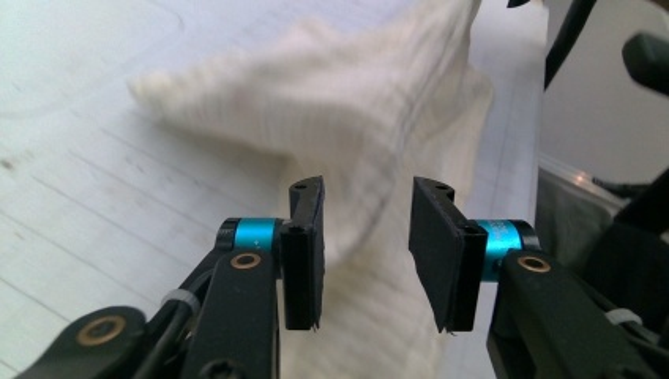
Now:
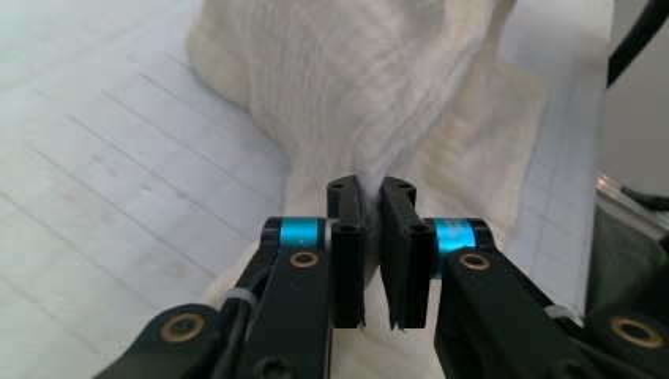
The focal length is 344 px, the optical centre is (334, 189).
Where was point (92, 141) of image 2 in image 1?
[124, 148]
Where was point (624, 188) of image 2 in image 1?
[594, 179]
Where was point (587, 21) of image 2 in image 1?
[526, 28]
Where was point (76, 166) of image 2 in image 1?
[114, 168]
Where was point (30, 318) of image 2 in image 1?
[96, 279]
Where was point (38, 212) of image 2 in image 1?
[90, 203]
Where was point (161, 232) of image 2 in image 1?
[188, 213]
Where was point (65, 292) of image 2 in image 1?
[119, 260]
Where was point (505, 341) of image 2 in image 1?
on the gripper
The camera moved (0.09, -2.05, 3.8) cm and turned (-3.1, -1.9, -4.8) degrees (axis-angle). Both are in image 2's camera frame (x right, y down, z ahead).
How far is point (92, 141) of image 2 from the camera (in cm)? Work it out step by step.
In image 1: (124, 148)
Lens distortion: small
With the camera's turn undone = (124, 148) rotated by (3.1, 1.9, 4.8) degrees = (142, 113)
Parallax in x = 142 - 92 = 50 px
Pixels from centre = 142 - 334 = -192 px
Depth = (focal length · move right - pixels from centre · move ahead) / parallax = (344 · 0.09 - (-192) · 3.8) / 50 = (30.96 - (-729.6)) / 50 = 760.56 / 50 = 15.2 cm
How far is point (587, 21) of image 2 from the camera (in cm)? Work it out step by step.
In image 1: (526, 28)
Lens distortion: small
With the camera's turn undone = (526, 28) rotated by (3.1, 1.9, 4.8) degrees = (561, 19)
Parallax in x = 561 - 587 = -26 px
Pixels from centre = 561 - 334 = 227 px
Depth = (focal length · move right - pixels from centre · move ahead) / parallax = (344 · 0.09 - 227 · 3.8) / (-26) = (30.96 - 862.6) / (-26) = -831.64 / (-26) = 32.0 cm
